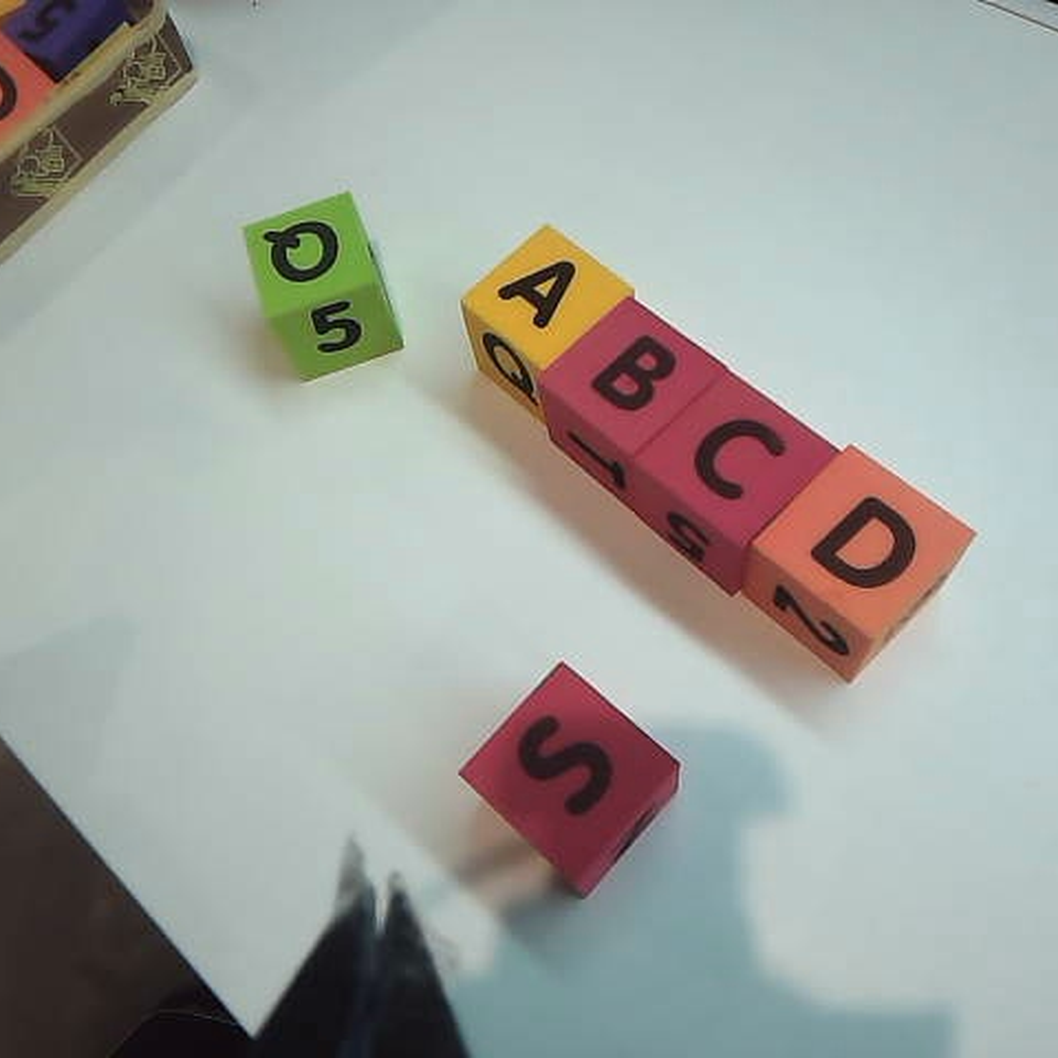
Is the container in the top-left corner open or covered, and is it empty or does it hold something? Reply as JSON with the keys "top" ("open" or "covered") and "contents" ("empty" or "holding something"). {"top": "open", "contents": "holding something"}
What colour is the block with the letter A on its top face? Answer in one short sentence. The block with the letter A is yellow.
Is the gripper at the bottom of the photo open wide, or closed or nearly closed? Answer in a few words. Closed or nearly closed
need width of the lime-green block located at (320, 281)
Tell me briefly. Looks like 5.1 cm.
